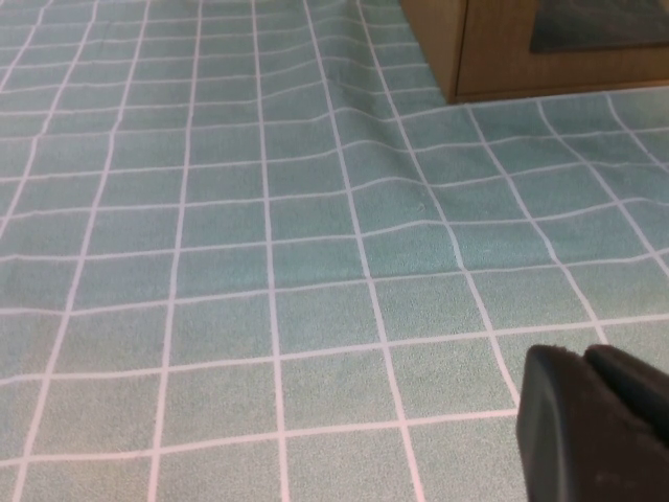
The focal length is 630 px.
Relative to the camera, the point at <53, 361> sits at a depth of 27.6 centimeters.
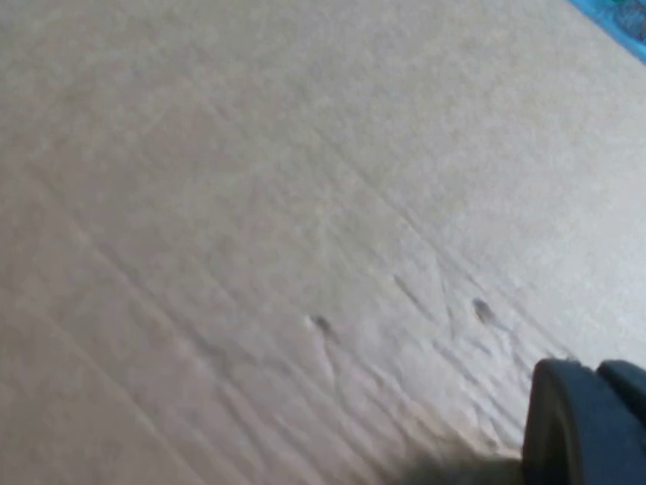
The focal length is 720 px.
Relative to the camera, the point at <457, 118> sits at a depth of 17.4 centimeters.
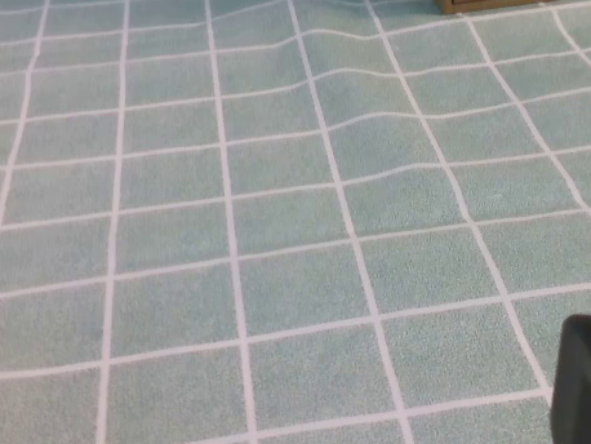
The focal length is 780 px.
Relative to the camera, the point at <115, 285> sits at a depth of 29.8 centimeters.
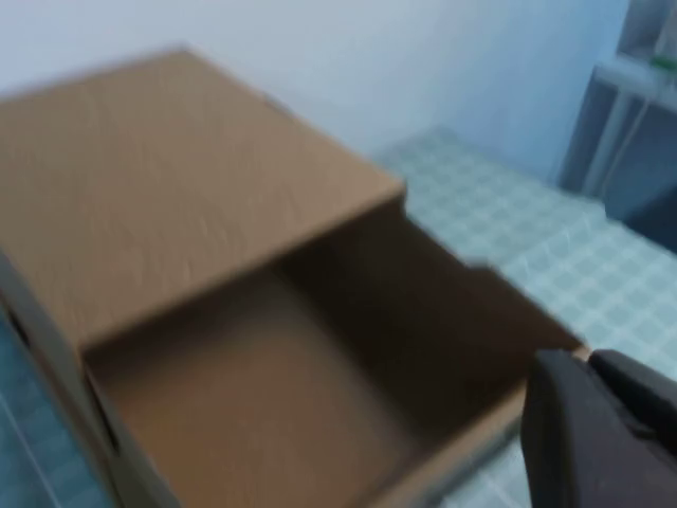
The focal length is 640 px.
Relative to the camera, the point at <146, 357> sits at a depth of 65.0 centimeters.
